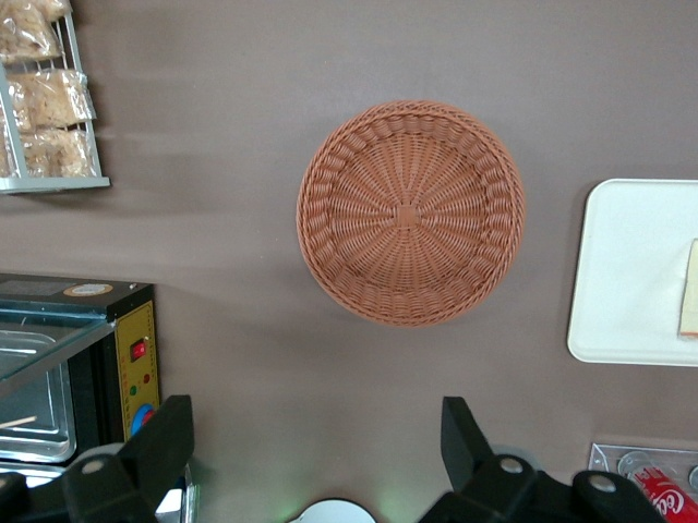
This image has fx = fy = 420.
camera-to-point at (540, 487) distance ... 10.0 centimeters
camera-to-point at (473, 274) distance ... 58.3 centimeters
camera-to-point at (455, 485) distance ... 12.8 centimeters
camera-to-point at (214, 172) distance ... 61.2 centimeters
camera-to-point at (670, 202) distance ... 57.1 centimeters
camera-to-point at (48, 107) distance ... 57.3 centimeters
